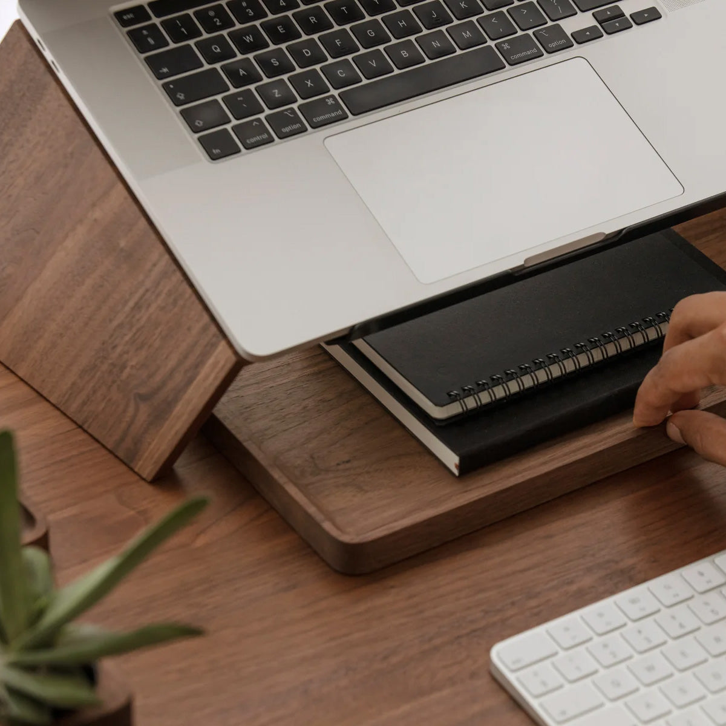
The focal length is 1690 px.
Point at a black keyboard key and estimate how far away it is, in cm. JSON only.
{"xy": [421, 80], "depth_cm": 91.3}
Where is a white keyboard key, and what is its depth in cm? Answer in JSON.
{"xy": [527, 651], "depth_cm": 79.8}
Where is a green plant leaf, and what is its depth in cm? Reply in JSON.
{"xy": [102, 645], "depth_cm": 65.7}
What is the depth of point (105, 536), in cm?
87.0
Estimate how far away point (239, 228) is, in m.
0.852
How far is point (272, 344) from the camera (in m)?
0.827
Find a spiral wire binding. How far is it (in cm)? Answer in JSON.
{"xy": [559, 363], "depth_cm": 91.3}
